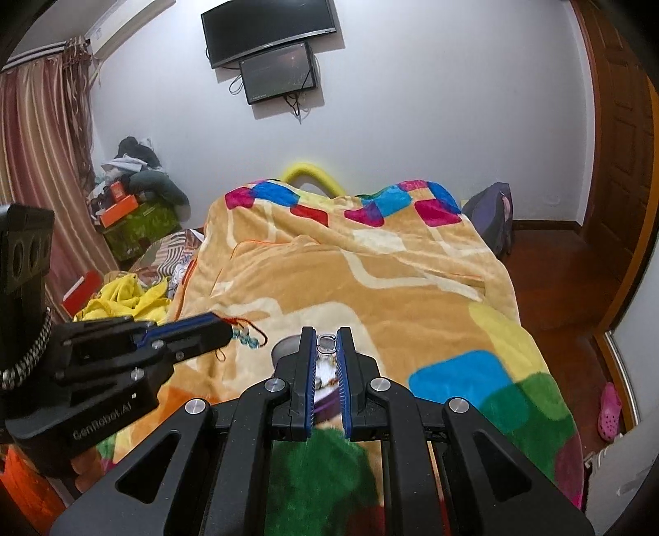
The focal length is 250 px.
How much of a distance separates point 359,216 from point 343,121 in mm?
811

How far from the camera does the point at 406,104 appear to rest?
109.2 centimetres

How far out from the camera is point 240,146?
1.374m

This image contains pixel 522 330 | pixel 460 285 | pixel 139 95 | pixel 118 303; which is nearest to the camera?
pixel 522 330

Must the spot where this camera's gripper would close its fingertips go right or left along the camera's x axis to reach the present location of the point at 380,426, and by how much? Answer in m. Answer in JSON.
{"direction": "right", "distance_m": 0.017}

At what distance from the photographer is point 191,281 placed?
60.5 centimetres

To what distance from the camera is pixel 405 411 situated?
6.4 centimetres

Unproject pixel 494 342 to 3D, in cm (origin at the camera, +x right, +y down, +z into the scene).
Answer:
(19.4, 7.7, 23.0)

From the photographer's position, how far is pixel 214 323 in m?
0.139

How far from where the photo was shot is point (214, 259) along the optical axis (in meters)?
0.613

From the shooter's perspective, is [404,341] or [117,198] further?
[117,198]

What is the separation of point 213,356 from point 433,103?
4.839 ft

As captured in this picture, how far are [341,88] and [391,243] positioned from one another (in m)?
1.048

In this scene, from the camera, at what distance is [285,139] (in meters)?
1.324

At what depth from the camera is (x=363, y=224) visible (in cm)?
71.7

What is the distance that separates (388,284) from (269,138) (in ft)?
4.377

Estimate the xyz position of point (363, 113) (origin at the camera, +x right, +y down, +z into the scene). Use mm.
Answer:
(227, -866, 1171)

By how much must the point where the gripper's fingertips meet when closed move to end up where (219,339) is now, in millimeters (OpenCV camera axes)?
(-62, 3, 11)

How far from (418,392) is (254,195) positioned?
0.642 m

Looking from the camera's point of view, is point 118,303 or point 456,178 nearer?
point 118,303

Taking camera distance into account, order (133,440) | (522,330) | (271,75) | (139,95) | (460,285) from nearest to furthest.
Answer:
(133,440), (522,330), (460,285), (271,75), (139,95)

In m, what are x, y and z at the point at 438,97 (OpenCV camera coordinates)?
(0.631, -0.950, 1.023)

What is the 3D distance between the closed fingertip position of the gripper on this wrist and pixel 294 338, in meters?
0.156

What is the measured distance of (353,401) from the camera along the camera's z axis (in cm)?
7.2

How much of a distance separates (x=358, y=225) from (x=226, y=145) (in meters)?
1.188

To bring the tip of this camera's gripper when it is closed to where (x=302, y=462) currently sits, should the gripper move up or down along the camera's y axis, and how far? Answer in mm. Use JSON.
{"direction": "down", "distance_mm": 126}

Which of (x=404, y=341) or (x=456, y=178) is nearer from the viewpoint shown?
(x=404, y=341)
